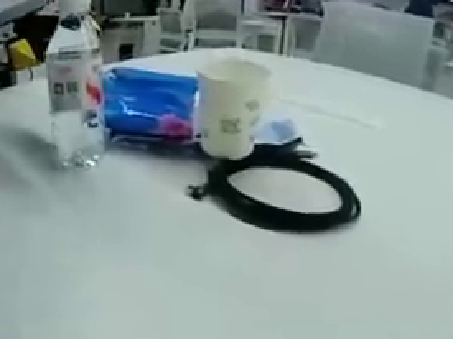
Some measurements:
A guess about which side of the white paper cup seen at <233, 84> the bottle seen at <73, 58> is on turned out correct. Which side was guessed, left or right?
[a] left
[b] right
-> a
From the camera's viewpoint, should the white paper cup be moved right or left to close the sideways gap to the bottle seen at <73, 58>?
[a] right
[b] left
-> b
